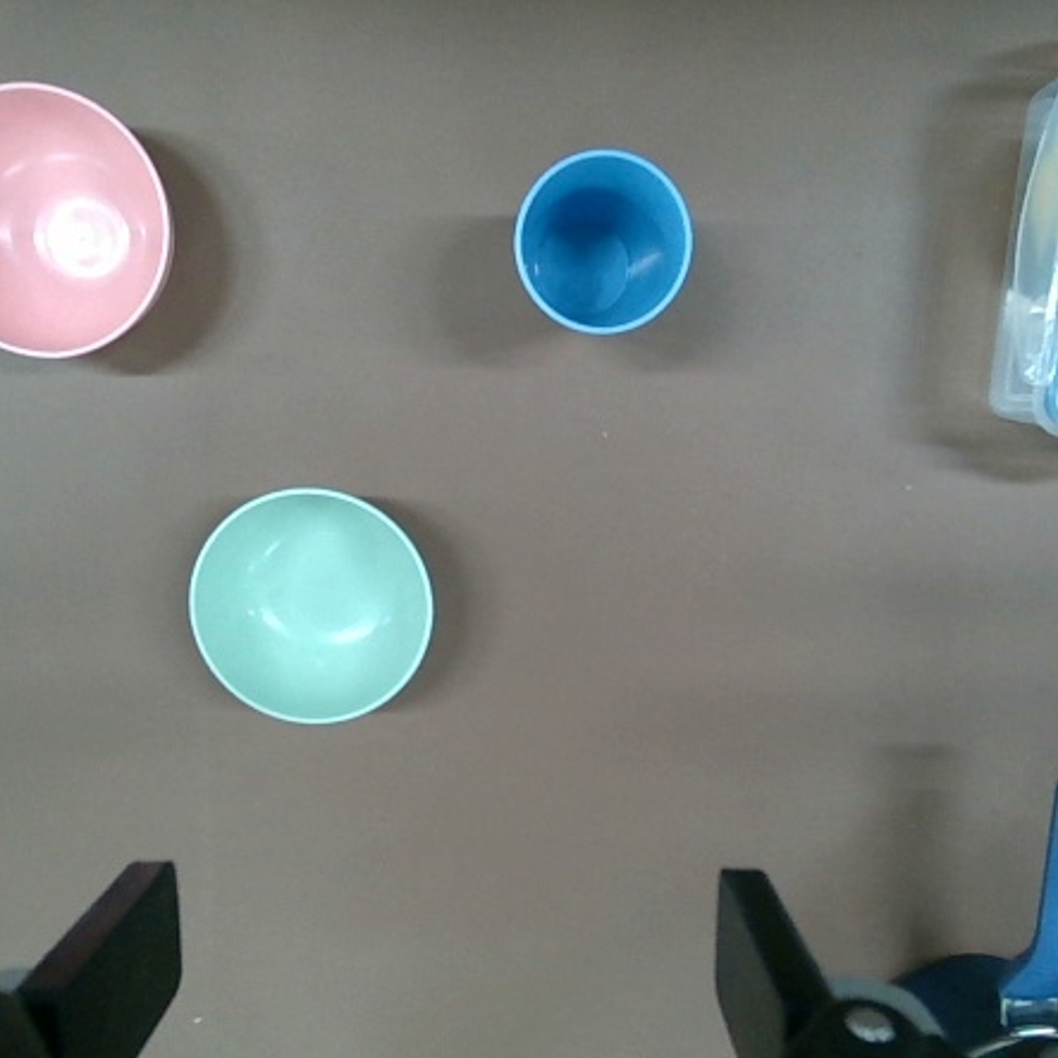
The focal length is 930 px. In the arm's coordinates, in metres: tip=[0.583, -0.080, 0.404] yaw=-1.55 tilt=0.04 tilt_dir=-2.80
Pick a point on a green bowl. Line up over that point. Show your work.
Green bowl: pixel (311, 591)
Where the gripper would land: (483, 546)
Offset right in the image ≈ -0.106 m
Offset up in the image ≈ -0.026 m
Image right, in the arm's axes = (cos(yaw), sin(yaw)) = (cos(-1.55), sin(-1.55)) = (0.021, -1.000)
Image up, in the arm's axes = (-sin(yaw), cos(yaw)) = (1.000, 0.021)
Move = offset right · image right + offset up · image up = -0.106 · (0.021, -1.000) + (-0.026) · (1.000, 0.021) = (-0.028, 0.105) m
Target = tip + move = (0.583, -0.080) + (-0.028, 0.105) = (0.555, 0.025) m
Distance to move = √((-0.028)² + 0.105²) = 0.109 m
Lined up before the move (within 0.02 m)? 0.109 ≥ 0.02, so no
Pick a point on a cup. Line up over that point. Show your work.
Cup: pixel (603, 225)
Where the gripper would land: (483, 546)
Offset right in the image ≈ 0.071 m
Offset up in the image ≈ 0.183 m
Image right, in the arm's axes = (cos(yaw), sin(yaw)) = (cos(-1.55), sin(-1.55)) = (0.021, -1.000)
Image up, in the arm's axes = (-sin(yaw), cos(yaw)) = (1.000, 0.021)
Move = offset right · image right + offset up · image up = 0.071 · (0.021, -1.000) + 0.183 · (1.000, 0.021) = (0.184, -0.067) m
Target = tip + move = (0.583, -0.080) + (0.184, -0.067) = (0.767, -0.147) m
Distance to move = √(0.184² + (-0.067)²) = 0.196 m
Lined up before the move (within 0.02 m)? 0.196 ≥ 0.02, so no
